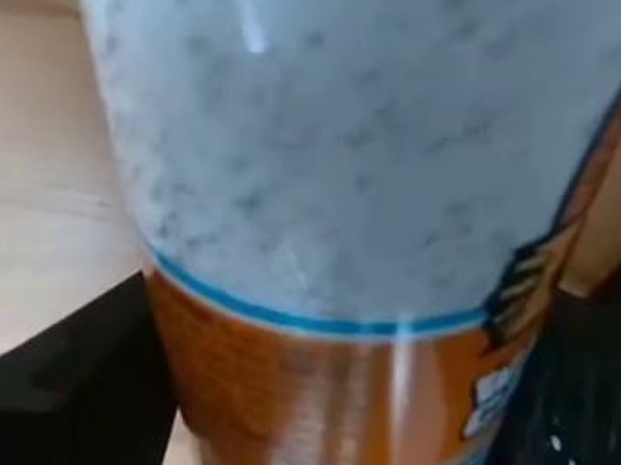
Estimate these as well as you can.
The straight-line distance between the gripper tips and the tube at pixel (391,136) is 6.3 centimeters.
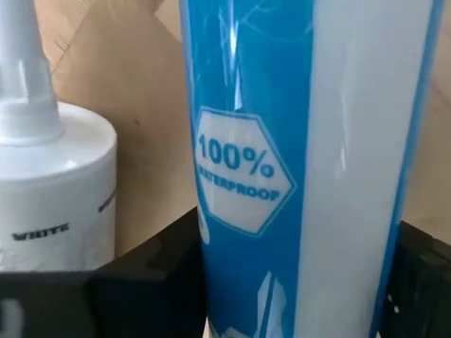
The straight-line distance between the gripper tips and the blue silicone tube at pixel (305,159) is 5.5 centimeters.
